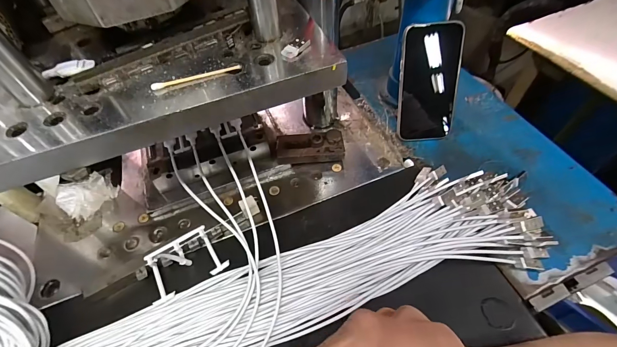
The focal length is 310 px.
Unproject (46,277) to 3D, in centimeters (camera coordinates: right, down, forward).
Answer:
(-30.3, 12.1, 35.6)

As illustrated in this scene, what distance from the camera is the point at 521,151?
0.41 meters

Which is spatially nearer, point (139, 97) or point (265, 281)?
point (139, 97)

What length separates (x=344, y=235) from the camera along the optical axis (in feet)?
1.15

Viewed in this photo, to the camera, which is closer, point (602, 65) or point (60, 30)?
point (60, 30)

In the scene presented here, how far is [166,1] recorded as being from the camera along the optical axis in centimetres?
22.9

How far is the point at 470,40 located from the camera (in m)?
1.59

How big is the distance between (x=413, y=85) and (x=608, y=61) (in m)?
0.46

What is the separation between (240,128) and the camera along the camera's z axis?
1.335 ft

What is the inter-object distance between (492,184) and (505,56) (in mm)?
1264

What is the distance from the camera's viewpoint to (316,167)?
1.373 feet

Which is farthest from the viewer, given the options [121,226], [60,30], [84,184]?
[121,226]

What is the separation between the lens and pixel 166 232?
0.38m

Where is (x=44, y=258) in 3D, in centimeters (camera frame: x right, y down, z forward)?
(-31.6, 10.1, 36.8)

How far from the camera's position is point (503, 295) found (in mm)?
307

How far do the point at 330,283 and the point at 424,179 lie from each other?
0.18 metres

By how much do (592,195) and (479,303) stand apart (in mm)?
211

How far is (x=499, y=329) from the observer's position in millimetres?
290

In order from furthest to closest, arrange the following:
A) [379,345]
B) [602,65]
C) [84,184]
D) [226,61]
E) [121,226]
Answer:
[602,65], [121,226], [226,61], [84,184], [379,345]

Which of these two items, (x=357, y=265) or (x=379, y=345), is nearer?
(x=379, y=345)

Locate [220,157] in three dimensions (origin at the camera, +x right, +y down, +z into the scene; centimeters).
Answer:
(-11.0, -2.0, 38.6)

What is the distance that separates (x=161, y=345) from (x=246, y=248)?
11.5cm

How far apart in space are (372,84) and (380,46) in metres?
0.11
